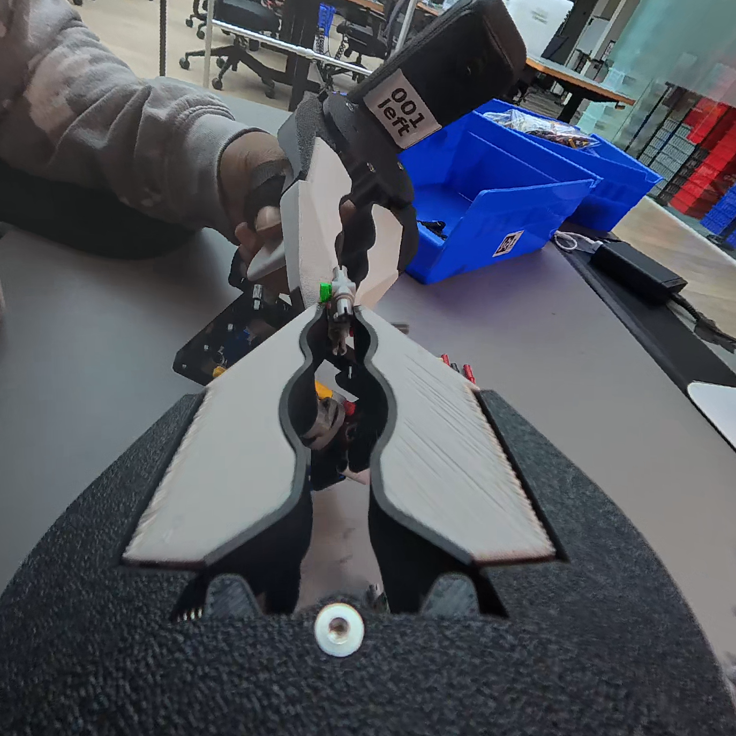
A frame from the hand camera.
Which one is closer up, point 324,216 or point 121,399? point 324,216
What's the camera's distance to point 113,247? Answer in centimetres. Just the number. 29.8
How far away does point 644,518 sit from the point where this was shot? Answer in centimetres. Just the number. 29.4
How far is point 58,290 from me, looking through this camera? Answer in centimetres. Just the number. 26.4
